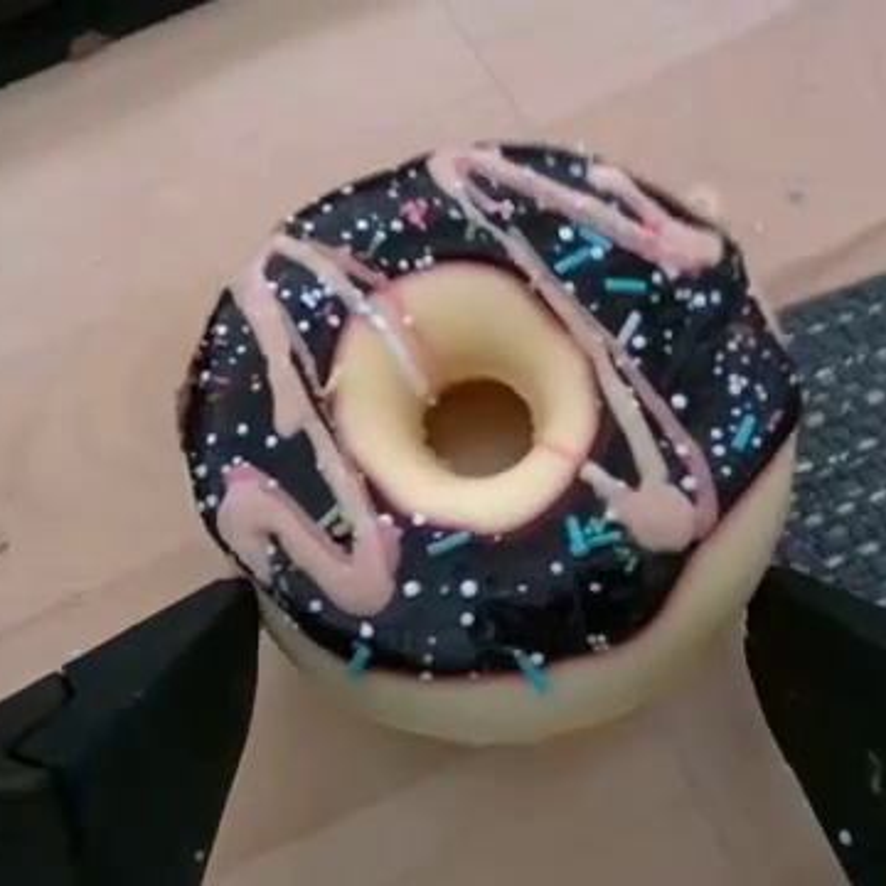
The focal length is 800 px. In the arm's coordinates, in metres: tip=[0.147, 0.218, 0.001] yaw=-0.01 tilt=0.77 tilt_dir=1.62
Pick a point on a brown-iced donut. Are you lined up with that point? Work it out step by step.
Brown-iced donut: at (490, 444)
Where the gripper would land, going straight down: (496, 590)
Offset right in the picture ≈ 0.000 m
Offset up in the picture ≈ 0.015 m
Picture right, in the arm's axes = (cos(yaw), sin(yaw)) = (cos(-0.01), sin(-0.01)) = (1.000, -0.010)
Picture up, in the arm's axes = (-sin(yaw), cos(yaw)) = (0.010, 1.000)
Move = offset right × picture right + offset up × picture up = 0.000 × (1.000, -0.010) + 0.015 × (0.010, 1.000) = (0.000, 0.015) m
Target = tip + move = (0.147, 0.218) + (0.000, 0.015) = (0.147, 0.233) m
Length of the move = √(0.000² + 0.015²) = 0.015 m
Lined up (within 0.02 m)? 0.015 < 0.02, so yes
